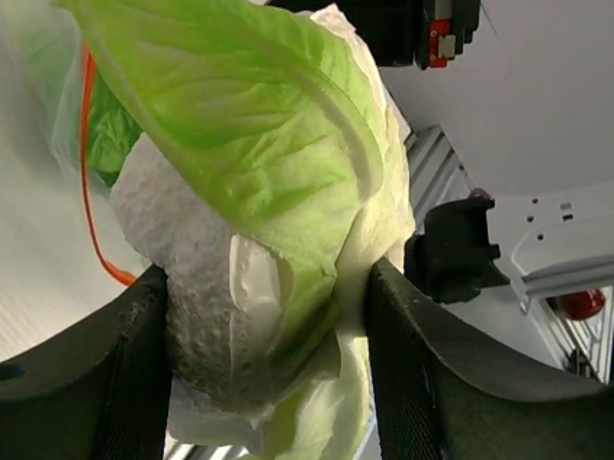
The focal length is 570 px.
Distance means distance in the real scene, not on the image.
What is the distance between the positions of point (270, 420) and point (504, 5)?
0.694 m

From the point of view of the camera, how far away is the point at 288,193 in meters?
0.113

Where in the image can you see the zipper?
(84, 170)

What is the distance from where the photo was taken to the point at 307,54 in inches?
4.46

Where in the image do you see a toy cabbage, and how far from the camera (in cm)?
(232, 106), 10.9 cm

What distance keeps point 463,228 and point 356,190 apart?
1.403 feet

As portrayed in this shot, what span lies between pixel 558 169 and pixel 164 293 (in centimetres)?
77.3

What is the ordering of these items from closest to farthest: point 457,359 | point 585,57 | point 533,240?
point 457,359 → point 533,240 → point 585,57

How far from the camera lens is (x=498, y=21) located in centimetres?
70.8

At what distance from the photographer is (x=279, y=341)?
12.0cm

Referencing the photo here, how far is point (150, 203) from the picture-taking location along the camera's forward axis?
12.6 centimetres

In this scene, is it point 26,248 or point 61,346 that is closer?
point 61,346

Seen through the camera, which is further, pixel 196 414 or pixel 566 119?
pixel 566 119

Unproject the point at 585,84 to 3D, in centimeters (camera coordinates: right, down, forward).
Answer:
(34.6, -18.1, 70.8)

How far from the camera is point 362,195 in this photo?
12.3cm

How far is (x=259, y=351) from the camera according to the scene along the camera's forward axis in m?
0.119

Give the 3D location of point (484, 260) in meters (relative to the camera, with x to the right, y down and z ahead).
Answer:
(0.156, 0.026, 0.510)

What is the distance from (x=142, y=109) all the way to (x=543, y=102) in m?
0.735

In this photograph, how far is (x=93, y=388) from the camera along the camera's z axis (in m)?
0.073
